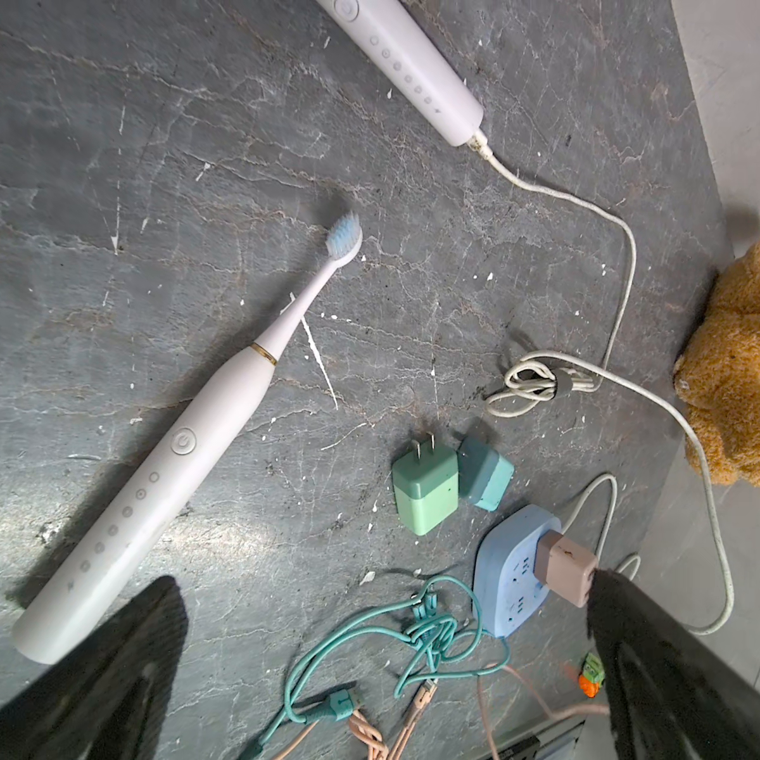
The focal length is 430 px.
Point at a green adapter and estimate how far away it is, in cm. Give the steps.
Position in the image: (426, 468)
Edge pixels: (394, 487), (457, 483)
Span in the image = √((457 - 394)² + (487 - 483)²) = 63 px
Physical span ≈ 4.4 cm
Depth = focal length × physical span / span in the image = 430 × 4.4 / 63 = 30.0 cm
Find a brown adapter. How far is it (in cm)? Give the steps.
Position in the image: (565, 563)
Edge pixels: (551, 590), (578, 545)
Span in the image = √((578 - 551)² + (590 - 545)²) = 52 px
Physical span ≈ 4.5 cm
Depth = focal length × physical span / span in the image = 430 × 4.5 / 52 = 37.2 cm
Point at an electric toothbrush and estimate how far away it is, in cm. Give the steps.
Position in the image: (76, 597)
Edge pixels: (175, 423), (219, 458)
Span in the image = √((219 - 175)² + (458 - 423)²) = 56 px
Physical span ≈ 2.3 cm
Depth = focal length × physical span / span in the image = 430 × 2.3 / 56 = 17.7 cm
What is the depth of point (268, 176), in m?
0.193
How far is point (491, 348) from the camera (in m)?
0.325
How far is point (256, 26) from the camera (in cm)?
17.6
